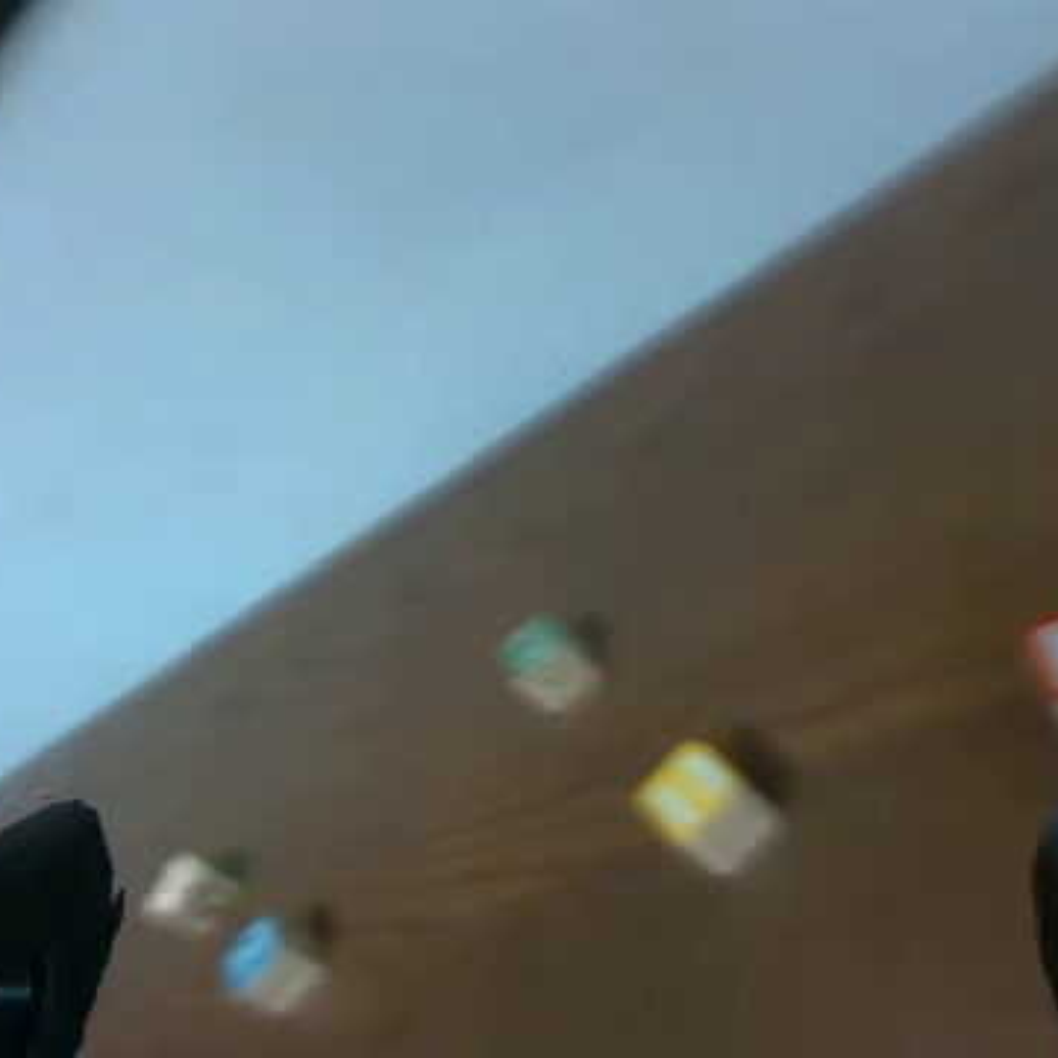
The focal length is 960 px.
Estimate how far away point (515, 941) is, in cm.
38.5
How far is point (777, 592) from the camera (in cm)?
40.6
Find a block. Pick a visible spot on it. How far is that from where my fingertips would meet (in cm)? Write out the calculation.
Where the fingertips would meet: pixel (556, 875), depth ~ 9.5 cm
Block: pixel (700, 806), depth ~ 33.3 cm
Ahead = object depth - fingertip depth = 33.3 - 9.5 = 23.8 cm
Right of the fingertips ~ 5.0 cm
Down from the fingertips ~ 6.4 cm
Straight-line distance = sqrt(ahead**2 + right**2 + down**2) = sqrt(23.8**2 + 5.0**2 + 6.4**2) = 25.1 cm
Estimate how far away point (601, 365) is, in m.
0.641
